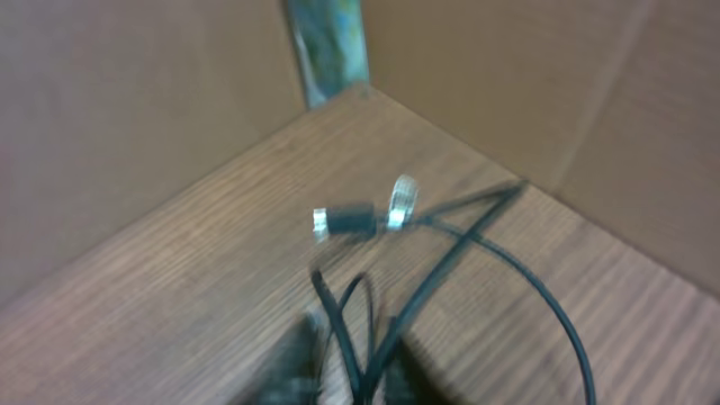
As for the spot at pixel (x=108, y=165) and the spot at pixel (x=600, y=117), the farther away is the spot at pixel (x=108, y=165).
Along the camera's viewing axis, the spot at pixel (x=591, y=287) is 9.2 inches out.
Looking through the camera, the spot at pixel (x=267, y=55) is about 12.5 inches away.
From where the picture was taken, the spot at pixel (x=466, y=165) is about 12.1 inches away.
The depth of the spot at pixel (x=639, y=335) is 8.4 inches.
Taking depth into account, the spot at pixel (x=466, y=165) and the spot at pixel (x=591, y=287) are 5.0 inches apart.
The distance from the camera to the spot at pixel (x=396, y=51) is 12.5 inches.
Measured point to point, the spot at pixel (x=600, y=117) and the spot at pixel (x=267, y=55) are 10.1 inches apart.
